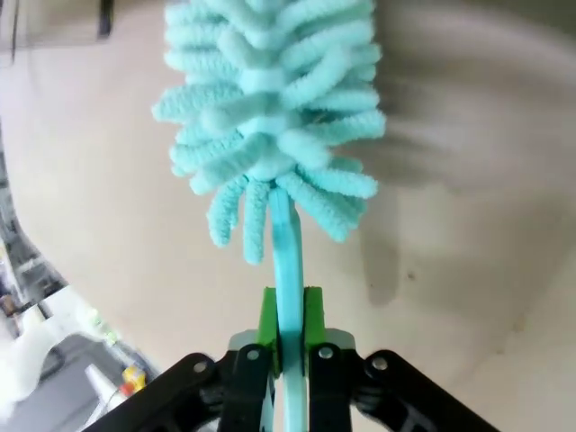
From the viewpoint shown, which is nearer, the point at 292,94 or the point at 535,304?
the point at 292,94

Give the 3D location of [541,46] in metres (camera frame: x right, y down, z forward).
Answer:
(0.118, -0.082, 0.102)

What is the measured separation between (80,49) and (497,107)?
1.258 ft

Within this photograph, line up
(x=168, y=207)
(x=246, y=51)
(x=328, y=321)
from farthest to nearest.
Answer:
(x=168, y=207)
(x=328, y=321)
(x=246, y=51)

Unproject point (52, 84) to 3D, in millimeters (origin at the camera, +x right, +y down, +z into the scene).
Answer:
(-316, -186, 326)

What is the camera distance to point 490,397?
0.589 feet

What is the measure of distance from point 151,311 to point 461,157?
0.361 meters

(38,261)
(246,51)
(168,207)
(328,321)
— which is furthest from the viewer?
(38,261)

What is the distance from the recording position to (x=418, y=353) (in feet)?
0.649

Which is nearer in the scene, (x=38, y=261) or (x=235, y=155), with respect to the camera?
(x=235, y=155)

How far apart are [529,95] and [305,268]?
171 millimetres

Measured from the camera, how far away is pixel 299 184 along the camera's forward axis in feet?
0.353

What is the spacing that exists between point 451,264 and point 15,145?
2.476ft

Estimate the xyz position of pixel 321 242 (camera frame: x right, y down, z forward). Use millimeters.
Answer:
(21, 12, 204)

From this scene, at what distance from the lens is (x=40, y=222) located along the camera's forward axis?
51.5 cm

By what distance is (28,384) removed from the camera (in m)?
0.500

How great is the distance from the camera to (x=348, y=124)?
0.103 metres

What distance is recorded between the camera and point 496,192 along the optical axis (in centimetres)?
14.0

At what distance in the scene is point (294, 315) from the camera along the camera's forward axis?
0.121m

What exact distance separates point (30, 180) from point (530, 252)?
0.719m

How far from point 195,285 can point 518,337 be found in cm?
26.6

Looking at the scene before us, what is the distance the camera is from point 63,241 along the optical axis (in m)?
0.463

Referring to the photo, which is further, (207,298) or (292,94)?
(207,298)
